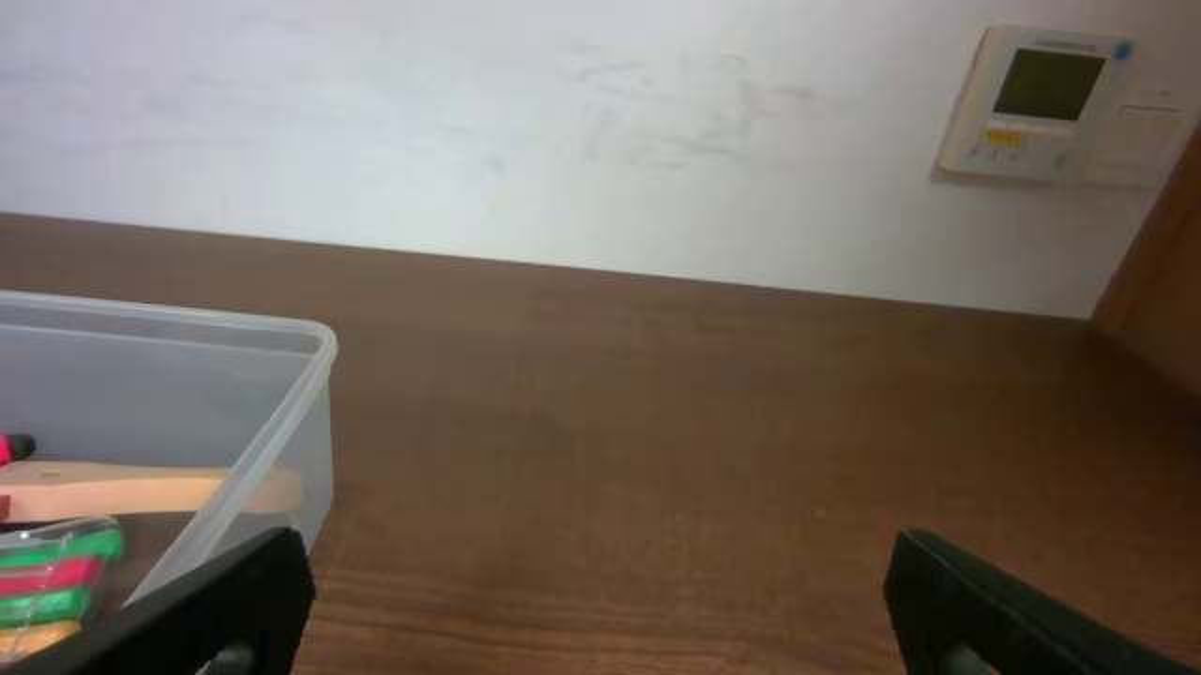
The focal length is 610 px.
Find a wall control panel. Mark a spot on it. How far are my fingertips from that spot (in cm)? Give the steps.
Where the fingertips would meet: at (593, 559), depth: about 9.5 cm
Wall control panel: at (1051, 104), depth: about 53.7 cm
Forward = object depth - fingertip depth = 53.7 - 9.5 = 44.2 cm
Right of the fingertips: about 40.7 cm
Down from the fingertips: about -24.1 cm
Total distance = sqrt(forward^2 + right^2 + down^2) = sqrt(44.2^2 + 40.7^2 + (-24.1)^2) = 64.7 cm
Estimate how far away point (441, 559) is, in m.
0.300
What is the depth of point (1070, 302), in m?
0.647
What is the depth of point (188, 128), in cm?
56.4
